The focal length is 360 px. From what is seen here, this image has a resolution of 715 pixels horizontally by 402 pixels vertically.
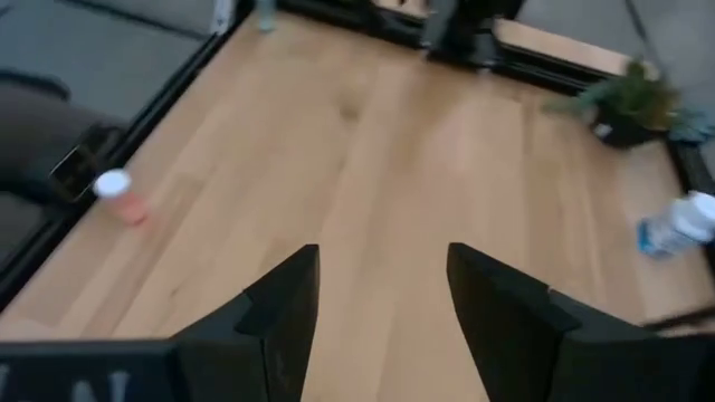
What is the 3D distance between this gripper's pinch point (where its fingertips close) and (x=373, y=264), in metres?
0.284

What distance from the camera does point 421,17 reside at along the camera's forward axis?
640mm

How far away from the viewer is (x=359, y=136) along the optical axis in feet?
1.600

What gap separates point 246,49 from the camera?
557mm

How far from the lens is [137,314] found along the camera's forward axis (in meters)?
0.325

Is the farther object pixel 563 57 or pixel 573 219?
pixel 563 57

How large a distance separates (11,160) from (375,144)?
41.5cm

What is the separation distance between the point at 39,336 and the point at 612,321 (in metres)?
0.411

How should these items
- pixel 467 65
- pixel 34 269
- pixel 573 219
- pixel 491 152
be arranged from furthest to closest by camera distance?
pixel 467 65 → pixel 491 152 → pixel 573 219 → pixel 34 269

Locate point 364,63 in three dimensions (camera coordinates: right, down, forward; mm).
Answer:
(9, -220, 580)

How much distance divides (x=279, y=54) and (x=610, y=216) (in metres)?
0.528

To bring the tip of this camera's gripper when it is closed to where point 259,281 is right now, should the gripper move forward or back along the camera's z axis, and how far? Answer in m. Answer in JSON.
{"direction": "back", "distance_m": 0.031}

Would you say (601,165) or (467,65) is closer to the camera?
(601,165)

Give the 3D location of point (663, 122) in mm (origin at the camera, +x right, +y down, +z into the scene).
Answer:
(418, -106, 491)

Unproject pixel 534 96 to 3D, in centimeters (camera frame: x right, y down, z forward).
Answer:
(29.2, -17.2, 59.8)

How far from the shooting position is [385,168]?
46.4 cm

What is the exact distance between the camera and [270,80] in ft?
1.721

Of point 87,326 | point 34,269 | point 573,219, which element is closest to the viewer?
point 87,326

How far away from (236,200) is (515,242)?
330mm

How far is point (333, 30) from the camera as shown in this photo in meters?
0.620

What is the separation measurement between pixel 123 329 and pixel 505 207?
17.05 inches

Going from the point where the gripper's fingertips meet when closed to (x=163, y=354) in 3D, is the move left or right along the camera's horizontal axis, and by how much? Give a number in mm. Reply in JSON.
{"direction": "left", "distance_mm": 29}

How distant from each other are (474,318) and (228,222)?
0.342 m

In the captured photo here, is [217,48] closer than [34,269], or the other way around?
[34,269]

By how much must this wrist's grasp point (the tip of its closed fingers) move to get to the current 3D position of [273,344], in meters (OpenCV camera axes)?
(-0.025, 0.007, -0.047)

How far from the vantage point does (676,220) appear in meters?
0.409

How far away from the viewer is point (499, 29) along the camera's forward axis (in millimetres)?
700
